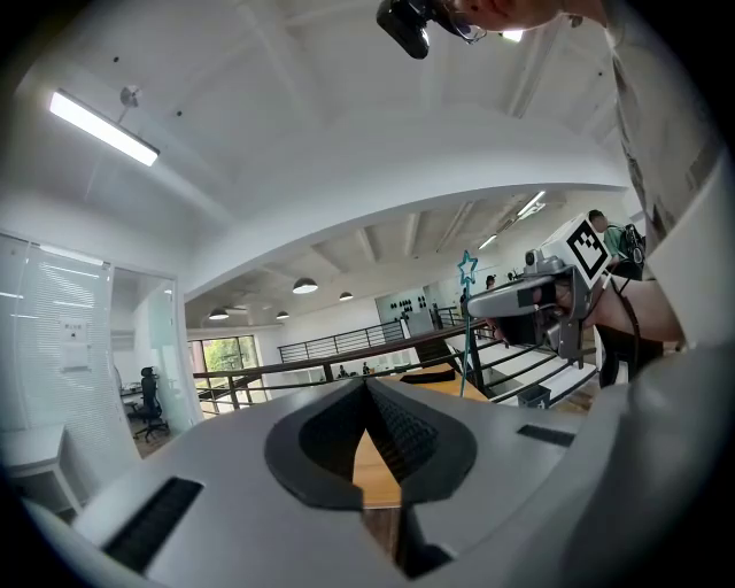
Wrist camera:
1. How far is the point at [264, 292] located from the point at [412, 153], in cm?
Somewhere around 525.1cm.
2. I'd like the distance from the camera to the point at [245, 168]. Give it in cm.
171.6cm from the camera.
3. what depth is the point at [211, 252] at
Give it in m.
Its depth is about 1.643m.
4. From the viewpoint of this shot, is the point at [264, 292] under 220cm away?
No
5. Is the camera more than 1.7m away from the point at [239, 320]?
Yes
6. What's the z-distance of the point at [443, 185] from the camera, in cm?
I'd say 127.7cm.
